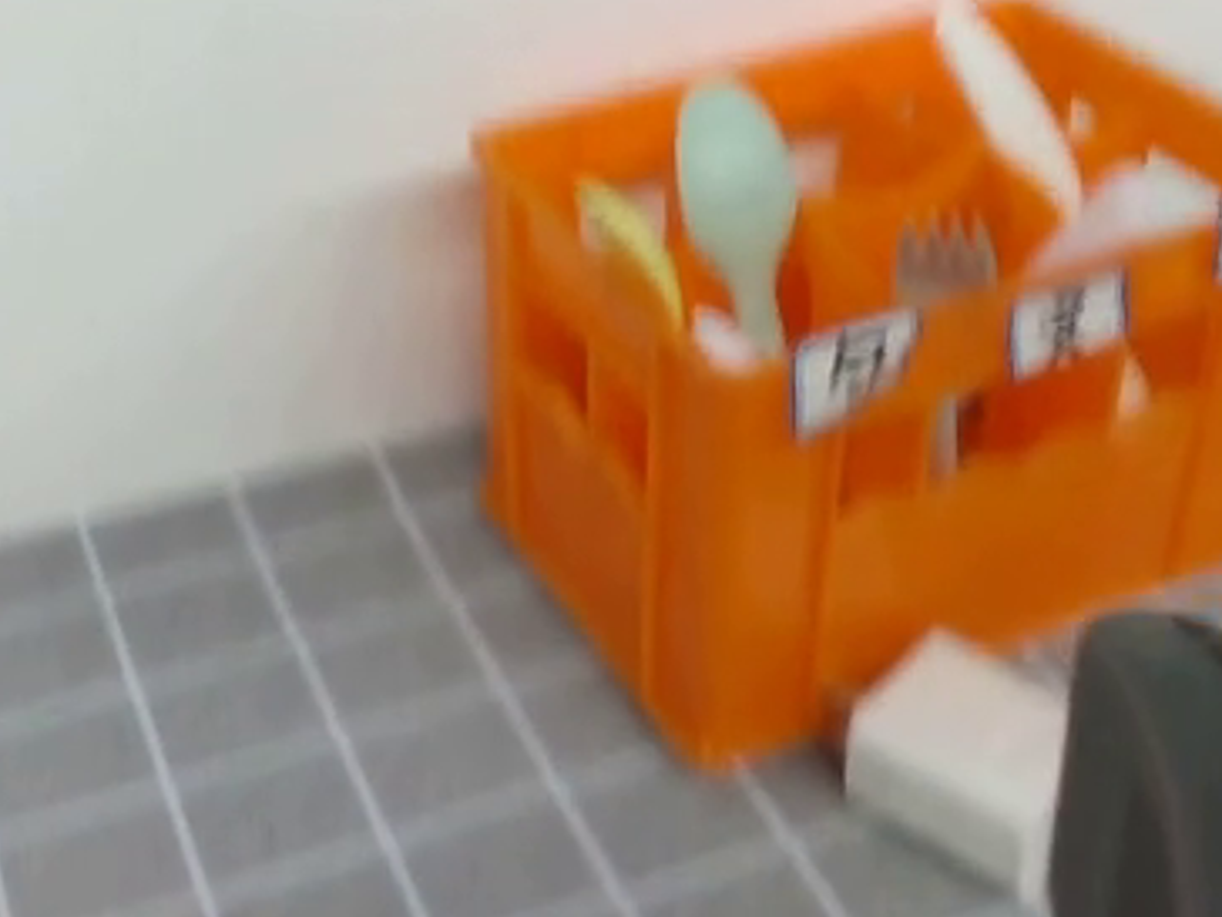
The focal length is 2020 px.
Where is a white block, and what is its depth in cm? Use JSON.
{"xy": [958, 740], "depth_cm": 53.9}
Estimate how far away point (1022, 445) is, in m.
0.577
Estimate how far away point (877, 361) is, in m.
0.514
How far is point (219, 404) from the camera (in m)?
0.644
